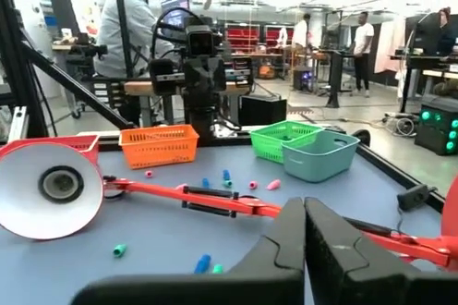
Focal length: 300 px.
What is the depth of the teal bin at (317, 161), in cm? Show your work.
Real size ≈ 14.7 cm
Opposite edges: (284, 168), (356, 145)
Size in the image = sqrt((356 - 284)^2 + (168 - 145)^2) = 76 px
Depth = focal length * real size / size in the image = 300 * 14.7 / 76 = 58.0 cm
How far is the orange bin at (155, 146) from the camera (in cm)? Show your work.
Real size ≈ 14.1 cm
Opposite edges: (122, 150), (197, 142)
Size in the image = sqrt((197 - 122)^2 + (150 - 142)^2) = 75 px
Depth = focal length * real size / size in the image = 300 * 14.1 / 75 = 56.4 cm
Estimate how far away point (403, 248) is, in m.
0.277
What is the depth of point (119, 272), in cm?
32.5
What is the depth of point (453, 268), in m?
0.296
